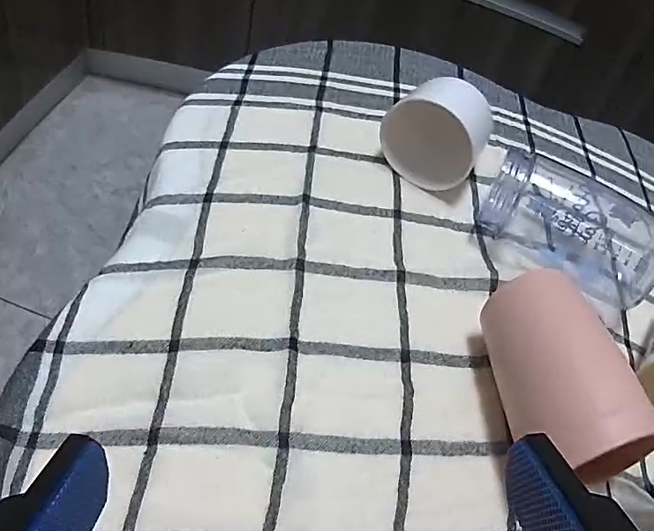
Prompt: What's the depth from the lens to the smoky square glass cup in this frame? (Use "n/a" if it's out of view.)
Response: n/a

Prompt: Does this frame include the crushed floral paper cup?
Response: No.

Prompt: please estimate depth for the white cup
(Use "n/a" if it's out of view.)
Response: 34.9 cm.

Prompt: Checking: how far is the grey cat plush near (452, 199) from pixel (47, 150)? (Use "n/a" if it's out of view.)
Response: n/a

